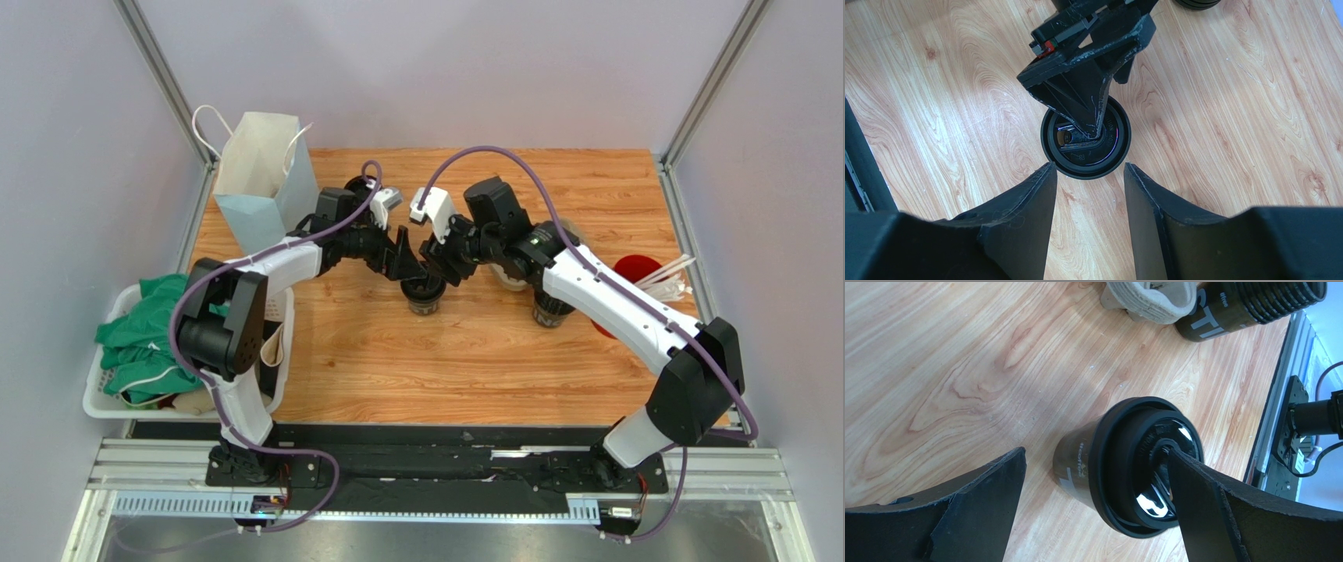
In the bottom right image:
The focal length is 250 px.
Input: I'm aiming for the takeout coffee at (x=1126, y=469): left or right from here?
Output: Right
